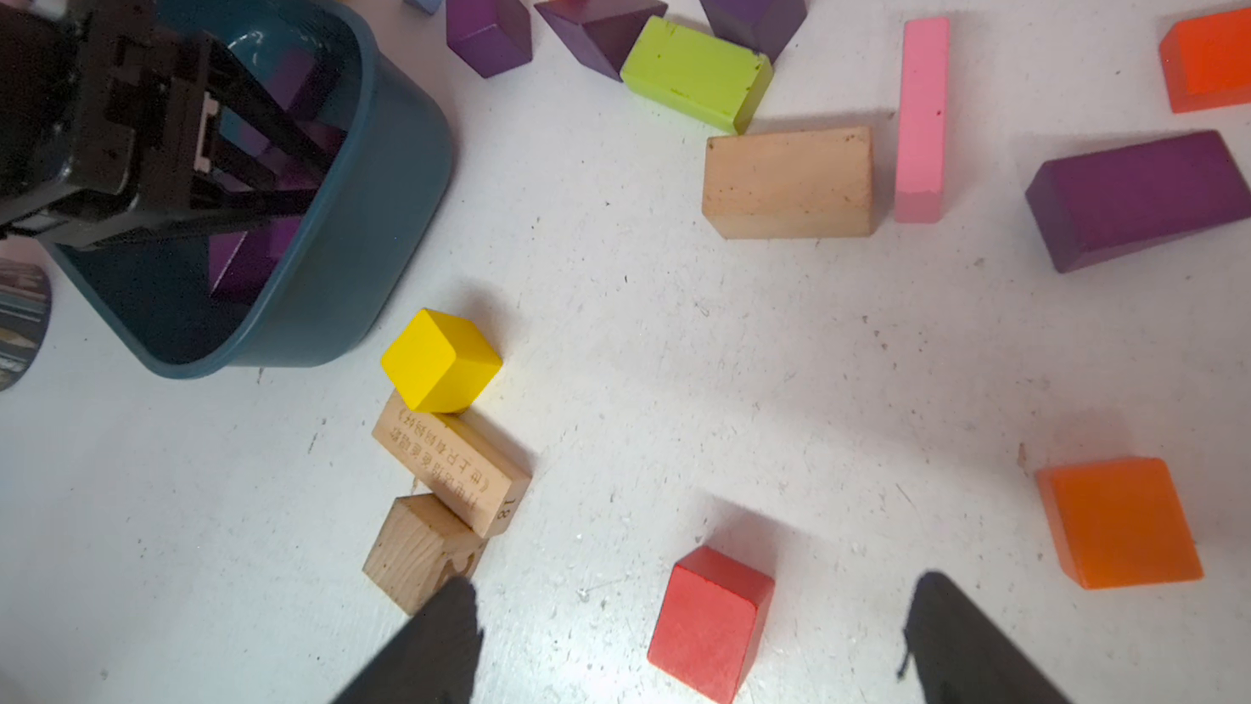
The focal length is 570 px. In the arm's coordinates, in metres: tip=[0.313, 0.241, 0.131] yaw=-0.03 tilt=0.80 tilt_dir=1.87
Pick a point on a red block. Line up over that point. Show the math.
Red block: pixel (716, 599)
Going straight down, the gripper lands at: (800, 531)
Gap right in the image ≈ -0.023 m
Gap up in the image ≈ -0.018 m
Image right, in the arm's axes = (cos(yaw), sin(yaw)) = (cos(-0.03), sin(-0.03)) = (1.000, -0.030)
Image up, in the arm's axes = (-sin(yaw), cos(yaw)) = (0.030, 1.000)
Move = gap right × image right + gap up × image up = -0.023 × (1.000, -0.030) + (-0.018) × (0.030, 1.000) = (-0.024, -0.017) m
Goal = tip + move = (0.313, 0.241) + (-0.024, -0.017) = (0.289, 0.224) m
Distance to move = √((-0.024)² + (-0.017)²) = 0.029 m
Lined up already (within 0.02 m)? 0.029 ≥ 0.02, so no
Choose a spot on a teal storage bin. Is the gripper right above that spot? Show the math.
Teal storage bin: pixel (326, 292)
Going straight down, the gripper lands at: (800, 531)
Gap right in the image ≈ -0.198 m
Gap up in the image ≈ 0.087 m
Image right, in the arm's axes = (cos(yaw), sin(yaw)) = (cos(-0.03), sin(-0.03)) = (1.000, -0.030)
Image up, in the arm's axes = (-sin(yaw), cos(yaw)) = (0.030, 1.000)
Move = gap right × image right + gap up × image up = -0.198 × (1.000, -0.030) + 0.087 × (0.030, 1.000) = (-0.195, 0.093) m
Goal = tip + move = (0.313, 0.241) + (-0.195, 0.093) = (0.118, 0.334) m
Distance to move = √((-0.195)² + 0.093²) = 0.216 m
Lined up (within 0.02 m)? 0.216 ≥ 0.02, so no
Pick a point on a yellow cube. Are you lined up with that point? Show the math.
Yellow cube: pixel (440, 363)
Going straight down, the gripper lands at: (800, 531)
Gap right in the image ≈ -0.143 m
Gap up in the image ≈ 0.058 m
Image right, in the arm's axes = (cos(yaw), sin(yaw)) = (cos(-0.03), sin(-0.03)) = (1.000, -0.030)
Image up, in the arm's axes = (-sin(yaw), cos(yaw)) = (0.030, 1.000)
Move = gap right × image right + gap up × image up = -0.143 × (1.000, -0.030) + 0.058 × (0.030, 1.000) = (-0.141, 0.062) m
Goal = tip + move = (0.313, 0.241) + (-0.141, 0.062) = (0.172, 0.303) m
Distance to move = √((-0.141)² + 0.062²) = 0.154 m
Lined up (within 0.02 m)? 0.154 ≥ 0.02, so no
